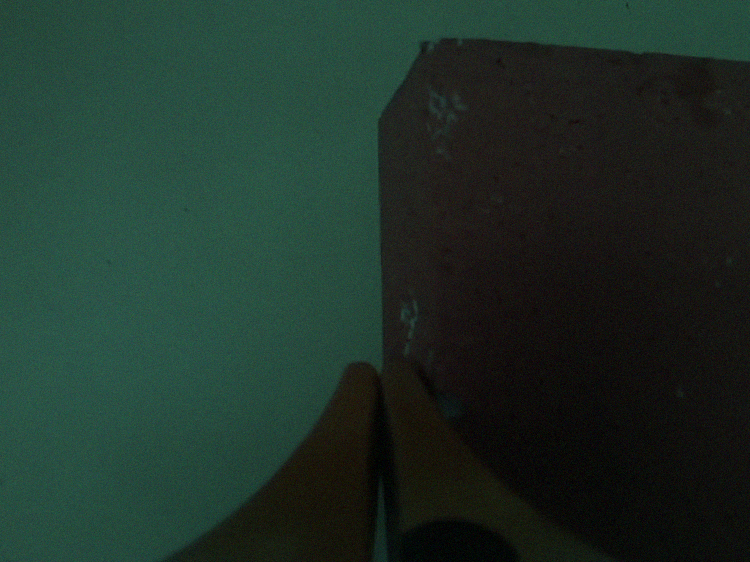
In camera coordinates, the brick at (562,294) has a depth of 11 cm.
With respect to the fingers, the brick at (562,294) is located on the right.
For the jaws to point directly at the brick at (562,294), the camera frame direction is up.
